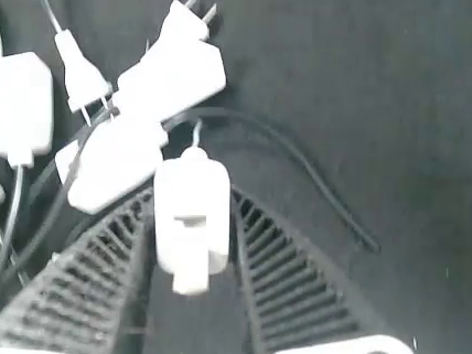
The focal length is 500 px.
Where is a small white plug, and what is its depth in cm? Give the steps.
Pixel: (191, 183)
Edges: (156, 220), (228, 220)
Size in pixels = 228 - 156 = 72 px
Physical size ≈ 1.7 cm
Distance = focal length * physical size / size in pixels = 500 * 1.7 / 72 = 11.8 cm
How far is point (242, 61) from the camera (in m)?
0.269
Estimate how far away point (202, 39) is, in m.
0.269
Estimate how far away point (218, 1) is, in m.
0.280
